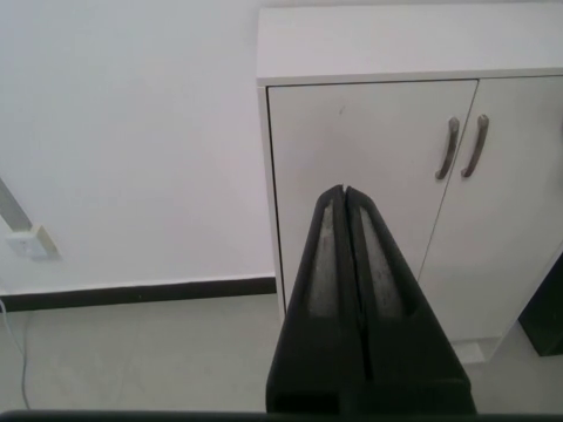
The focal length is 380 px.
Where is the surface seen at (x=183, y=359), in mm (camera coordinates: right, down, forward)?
(-279, 426, 1115)

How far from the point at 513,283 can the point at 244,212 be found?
66.1 cm

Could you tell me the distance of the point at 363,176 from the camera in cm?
56.2

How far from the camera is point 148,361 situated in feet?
3.667

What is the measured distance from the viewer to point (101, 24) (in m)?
0.713

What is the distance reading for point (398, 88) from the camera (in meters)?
0.472

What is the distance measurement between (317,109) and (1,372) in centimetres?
119.9

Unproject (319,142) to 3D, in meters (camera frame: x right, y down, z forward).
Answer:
(0.052, -0.092, 0.516)

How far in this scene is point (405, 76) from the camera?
1.512 feet

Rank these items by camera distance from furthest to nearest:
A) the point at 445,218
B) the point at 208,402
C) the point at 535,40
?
the point at 208,402
the point at 445,218
the point at 535,40

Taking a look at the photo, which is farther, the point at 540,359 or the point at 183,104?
the point at 540,359

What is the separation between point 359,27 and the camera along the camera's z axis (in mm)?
584

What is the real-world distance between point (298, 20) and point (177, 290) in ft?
2.884

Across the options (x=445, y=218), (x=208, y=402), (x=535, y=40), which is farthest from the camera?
(x=208, y=402)

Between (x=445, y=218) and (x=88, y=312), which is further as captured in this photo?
(x=88, y=312)

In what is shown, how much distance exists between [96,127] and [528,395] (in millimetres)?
1273

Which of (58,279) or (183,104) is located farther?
(58,279)

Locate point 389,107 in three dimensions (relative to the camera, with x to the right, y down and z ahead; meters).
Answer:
(0.141, -0.135, 0.489)

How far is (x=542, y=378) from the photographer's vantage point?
1.014m

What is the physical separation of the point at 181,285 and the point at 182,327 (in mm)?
126

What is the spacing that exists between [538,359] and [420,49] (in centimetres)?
102.1

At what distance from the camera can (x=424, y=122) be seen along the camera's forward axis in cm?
50.7

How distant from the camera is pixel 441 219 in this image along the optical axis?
25.21 inches
